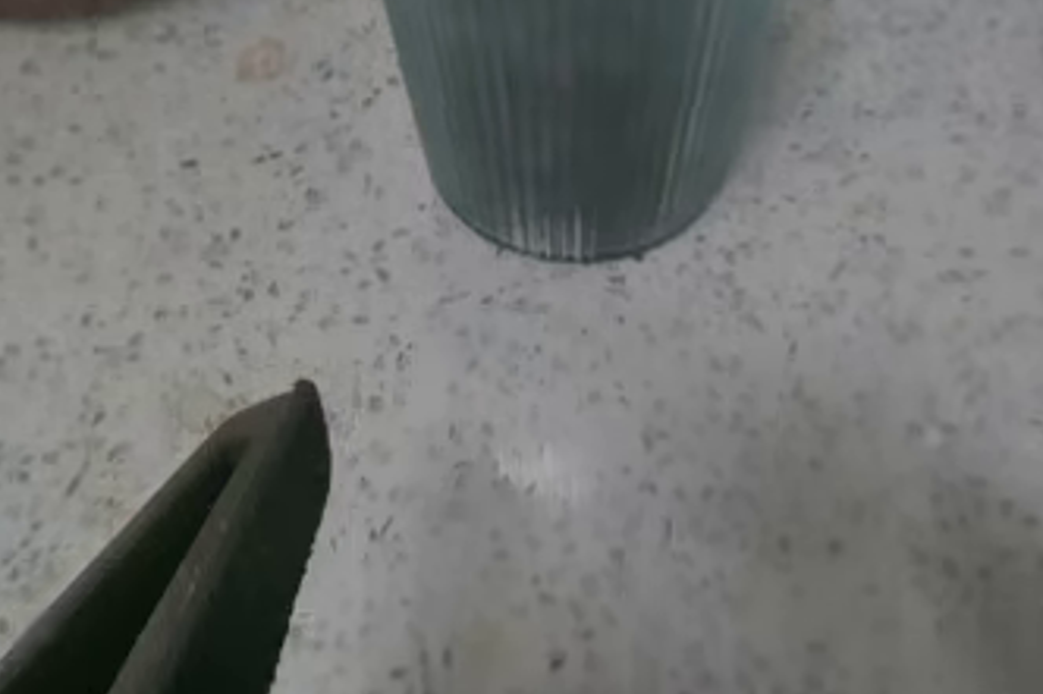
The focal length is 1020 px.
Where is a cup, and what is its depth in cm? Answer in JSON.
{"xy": [576, 64], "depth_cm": 18.1}
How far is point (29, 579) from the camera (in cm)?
18.6
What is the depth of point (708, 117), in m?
0.204
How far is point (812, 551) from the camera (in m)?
0.195
